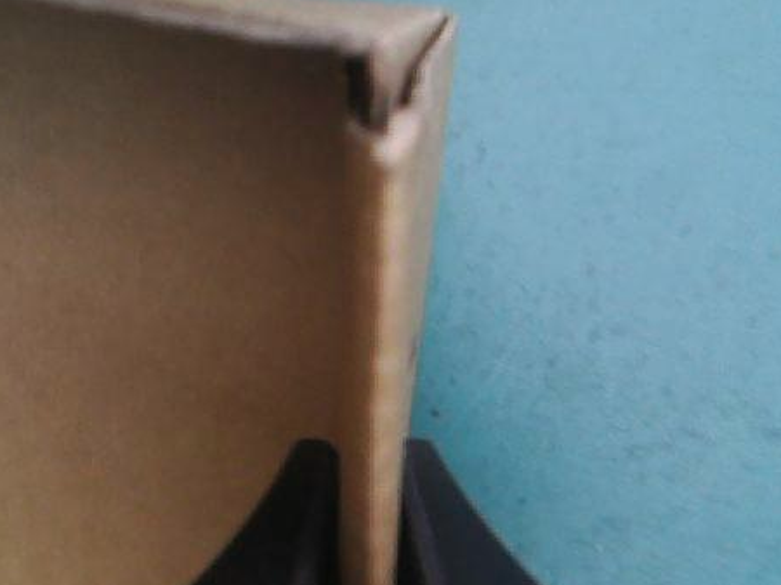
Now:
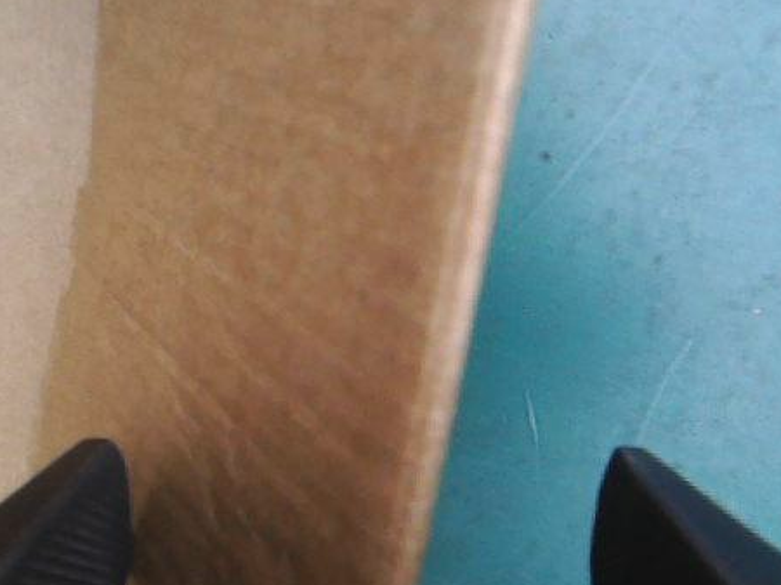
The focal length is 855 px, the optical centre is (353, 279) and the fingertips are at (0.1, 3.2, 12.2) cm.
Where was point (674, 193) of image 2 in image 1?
[532, 447]
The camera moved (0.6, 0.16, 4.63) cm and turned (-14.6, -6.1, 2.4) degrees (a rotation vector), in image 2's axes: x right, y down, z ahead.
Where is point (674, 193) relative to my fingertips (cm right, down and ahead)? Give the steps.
In image 1: (532, 447)
Lens distortion: small
With the camera's turn undone = (532, 447) rotated by (14.6, 6.1, -2.4) degrees = (629, 219)
Disparity in x = 629 − 674 = -45 px
Pixels from centre = 629 − 353 = 276 px
Depth = (focal length × move right − pixels from centre × move ahead) ÷ disparity = (855 × 0.6 − 276 × 4.63) ÷ (-45) = (513 − 1277.88) ÷ (-45) = -764.88 ÷ (-45) = 17.0 cm
Right of the camera = (x − centre x) × depth ÷ focal length = (674 − 353) × 17.0 ÷ 855 = 6.4 cm
Down from the camera = (y − centre y) × depth ÷ focal length = (193 − 279) × 17.0 ÷ 855 = -1.7 cm
Offset = (right, down, depth) − fingertips = (6.4, -1.7, 17.0) − (0.1, 3.2, 12.2) = (6.3, -4.9, 4.8) cm
Would the fingertips close on that exact spot? no
